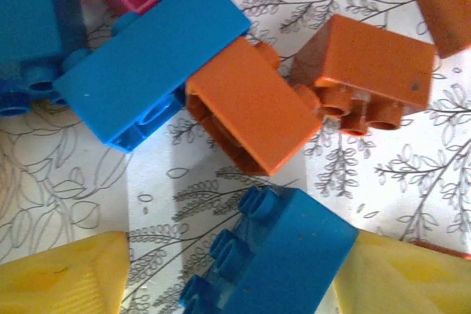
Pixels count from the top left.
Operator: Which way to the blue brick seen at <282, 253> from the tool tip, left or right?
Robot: right
